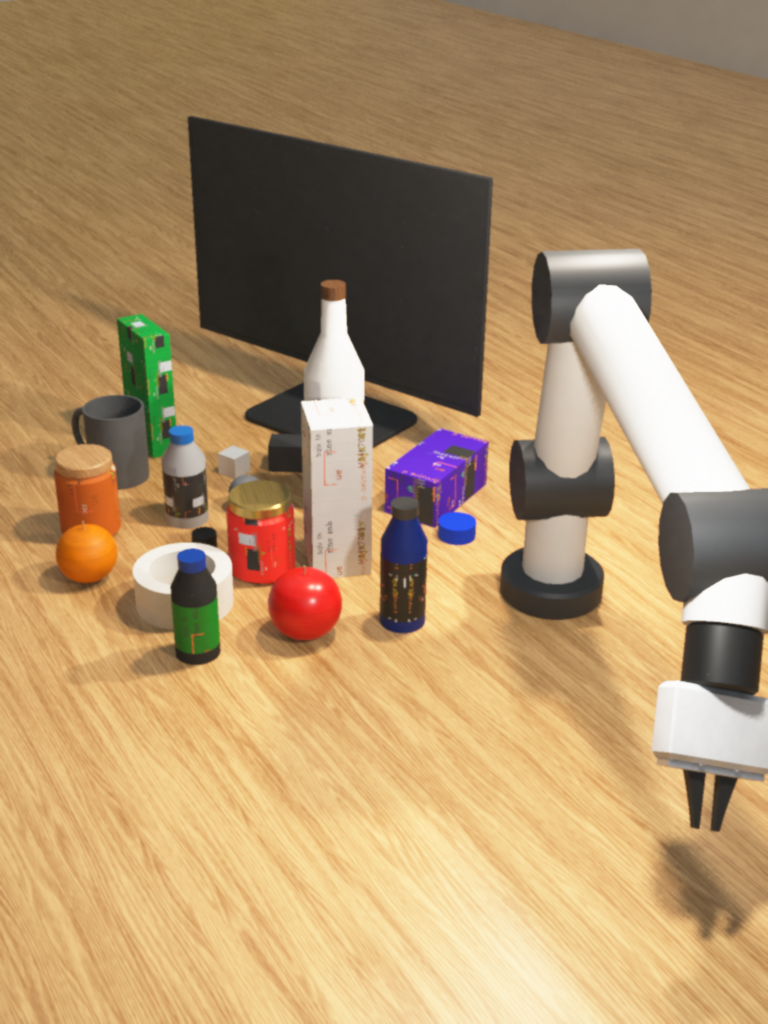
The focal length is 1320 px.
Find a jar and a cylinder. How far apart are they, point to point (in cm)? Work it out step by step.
Jar: at (87, 488), depth ≈ 159.9 cm
Cylinder: at (457, 528), depth ≈ 164.2 cm
Difference in the image plane ≈ 45.5 cm
Depth difference = 164.2 - 159.9 = 4.3 cm
Total distance = √(difference in the image plane² + depth difference²) = √(45.5² + 4.3²) = 45.7 cm
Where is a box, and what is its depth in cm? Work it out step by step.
Pixel: (337, 486)
Opposite edges: (336, 399), (340, 576)
Size in the image = √((340 - 336)² + (576 - 399)²) = 177 px
Real size ≈ 21.2 cm
Depth = focal length · real size / size in the image = 1320 · 21.2 / 177 = 158.1 cm
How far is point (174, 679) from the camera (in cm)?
139.7
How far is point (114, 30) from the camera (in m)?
4.921
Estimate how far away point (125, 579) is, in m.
1.569
